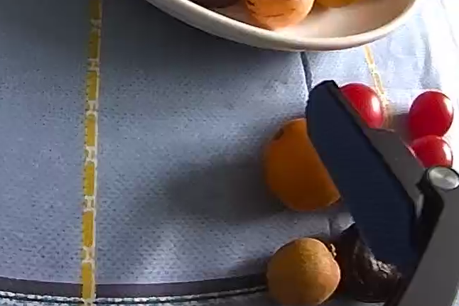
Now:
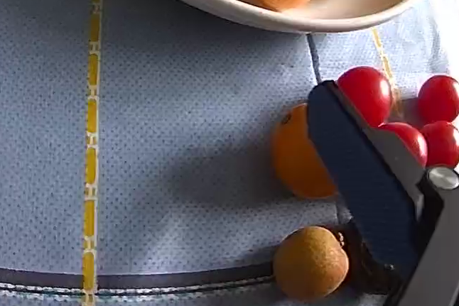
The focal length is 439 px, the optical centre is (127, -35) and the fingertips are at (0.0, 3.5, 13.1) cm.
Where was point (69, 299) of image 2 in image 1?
out of view
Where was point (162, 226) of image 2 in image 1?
[158, 237]
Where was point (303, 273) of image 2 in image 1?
[296, 282]
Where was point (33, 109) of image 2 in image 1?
[31, 124]
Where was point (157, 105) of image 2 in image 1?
[152, 121]
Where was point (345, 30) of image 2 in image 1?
[338, 48]
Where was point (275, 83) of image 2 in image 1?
[268, 99]
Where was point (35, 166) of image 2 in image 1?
[34, 179]
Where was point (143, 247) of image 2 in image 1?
[140, 257]
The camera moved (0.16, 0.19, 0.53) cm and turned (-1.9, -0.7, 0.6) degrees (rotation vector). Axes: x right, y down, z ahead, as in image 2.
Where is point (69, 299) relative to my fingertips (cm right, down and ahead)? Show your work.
Same point in image 1: out of view, so can't triangulate
Estimated depth: about 11.4 cm
Right of the camera: about -1.9 cm
Down from the camera: about 11.2 cm
From the fingertips = (right, down, depth) - fingertips = (-1.9, 11.2, 11.4) - (0.0, 3.5, 13.1) = (-1.9, 7.7, -1.7) cm
Between the fingers? no
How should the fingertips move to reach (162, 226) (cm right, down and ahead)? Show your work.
Same point in image 1: (158, 237)
Lens distortion: too large to triangulate
Estimated depth: about 13.8 cm
Right of the camera: about 1.3 cm
Down from the camera: about 9.4 cm
From the fingertips = (right, down, depth) - fingertips = (1.3, 9.4, 13.8) - (0.0, 3.5, 13.1) = (1.3, 5.9, 0.7) cm
Between the fingers? no
